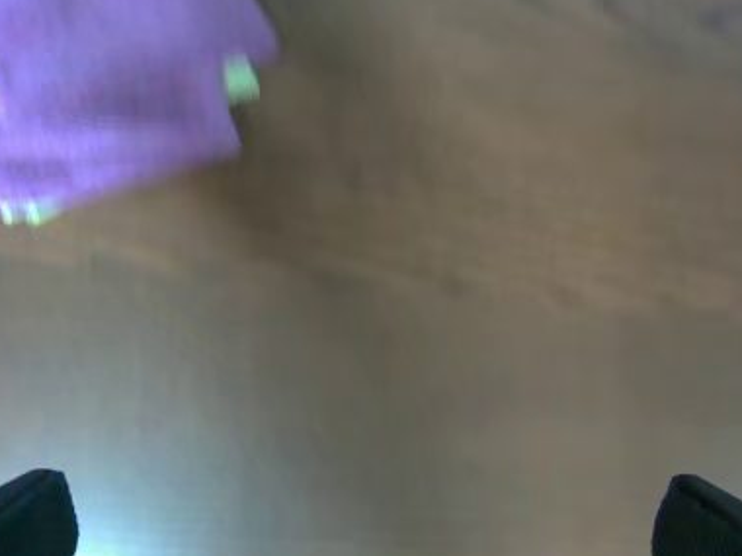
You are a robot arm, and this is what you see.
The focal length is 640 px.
**Is it a move to the right to line the TCP up with the cloth at pixel (73, 41)? Yes or no?**
no

**i need the depth for the cloth at pixel (73, 41)**
29.3 cm

